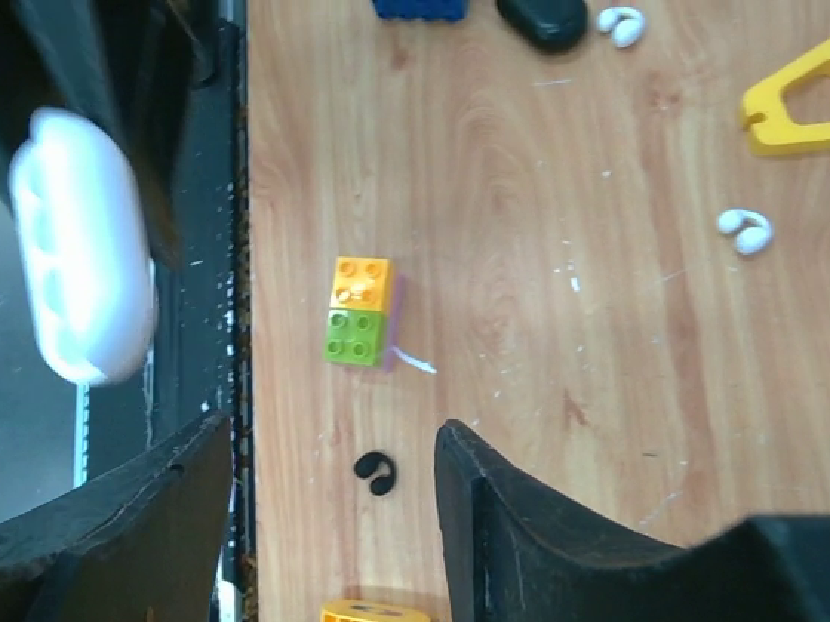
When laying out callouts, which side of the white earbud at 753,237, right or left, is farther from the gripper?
right
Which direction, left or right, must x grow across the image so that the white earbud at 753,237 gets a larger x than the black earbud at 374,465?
right
